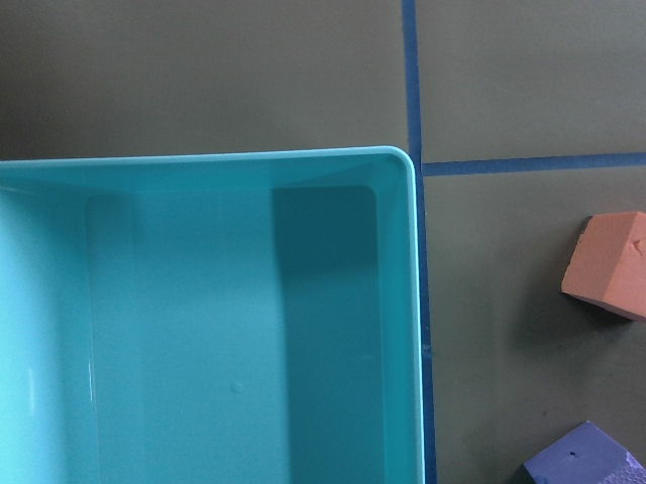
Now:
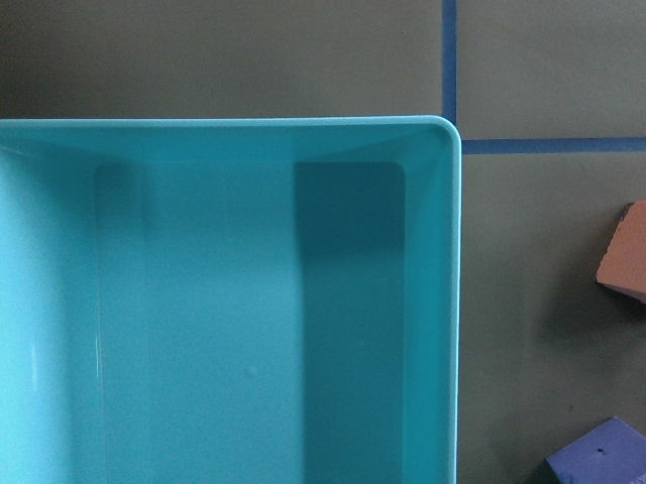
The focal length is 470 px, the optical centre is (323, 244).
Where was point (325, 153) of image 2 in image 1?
[299, 180]
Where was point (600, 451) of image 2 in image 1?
[572, 454]
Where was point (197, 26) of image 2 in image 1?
[179, 67]
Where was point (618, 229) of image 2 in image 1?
[579, 241]
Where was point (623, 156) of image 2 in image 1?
[580, 173]
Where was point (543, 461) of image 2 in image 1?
[520, 466]
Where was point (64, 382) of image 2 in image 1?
[60, 403]
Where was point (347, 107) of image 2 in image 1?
[320, 136]
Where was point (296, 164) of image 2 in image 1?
[273, 190]
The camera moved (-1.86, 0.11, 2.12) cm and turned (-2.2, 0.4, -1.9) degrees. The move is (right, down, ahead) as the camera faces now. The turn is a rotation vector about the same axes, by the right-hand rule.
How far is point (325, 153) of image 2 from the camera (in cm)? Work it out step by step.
In image 1: (299, 180)
Lens distortion: small
Corrected for the turn = (299, 180) rotated by (2.2, -0.4, 1.9) degrees = (298, 161)
Shift in x = 298 − 325 = -27 px
Pixels from centre = 298 − 323 = -25 px
Depth = (focal length × move right − pixels from centre × move ahead) / shift = (470 × (-1.86) − (-25) × 2.12) / (-27) = (-874.2 − (-53)) / (-27) = -821.2 / (-27) = 30.4 cm
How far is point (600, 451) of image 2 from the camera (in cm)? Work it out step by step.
In image 1: (572, 454)
Lens distortion: small
Corrected for the turn = (572, 454) rotated by (2.2, -0.4, 1.9) degrees = (557, 440)
Shift in x = 557 − 600 = -43 px
Pixels from centre = 557 − 323 = 234 px
Depth = (focal length × move right − pixels from centre × move ahead) / shift = (470 × (-1.86) − 234 × 2.12) / (-43) = (-874.2 − 496.08) / (-43) = -1370.28 / (-43) = 31.9 cm
